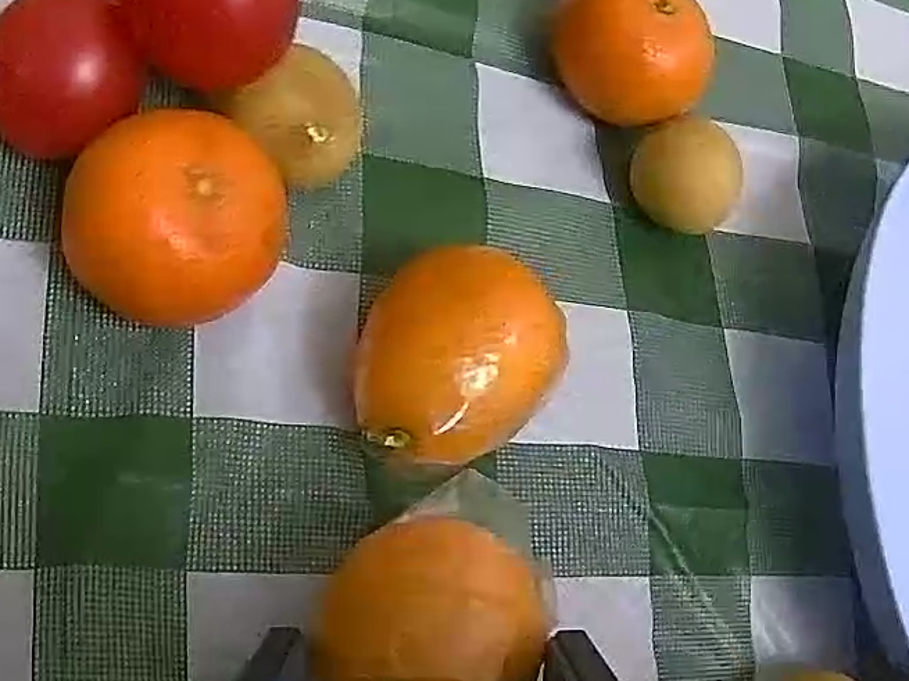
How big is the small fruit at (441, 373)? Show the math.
Physical span ~ 4.2 cm
Edge pixels: (385, 450), (523, 263)
Apparent span = sqrt((523 - 385)**2 + (450 - 263)**2) = 232 px
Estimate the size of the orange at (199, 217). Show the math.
Physical span ~ 3.8 cm
Edge pixels: (61, 217), (286, 217)
Apparent span = 286 - 61 = 225 px
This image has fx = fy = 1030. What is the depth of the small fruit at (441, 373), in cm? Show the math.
Distance from the camera = focal length * physical span / apparent span = 1030 * 4.2 / 232 = 18.6 cm
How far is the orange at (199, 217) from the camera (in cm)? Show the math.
Distance from the camera = focal length * physical span / apparent span = 1030 * 3.8 / 225 = 17.4 cm
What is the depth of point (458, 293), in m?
0.180
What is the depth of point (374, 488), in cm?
19.2
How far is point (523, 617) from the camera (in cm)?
14.4
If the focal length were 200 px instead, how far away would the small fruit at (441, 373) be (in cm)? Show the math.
Distance from the camera = focal length * physical span / apparent span = 200 * 4.2 / 232 = 3.6 cm
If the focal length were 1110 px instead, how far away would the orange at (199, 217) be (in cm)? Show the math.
Distance from the camera = focal length * physical span / apparent span = 1110 * 3.8 / 225 = 18.7 cm
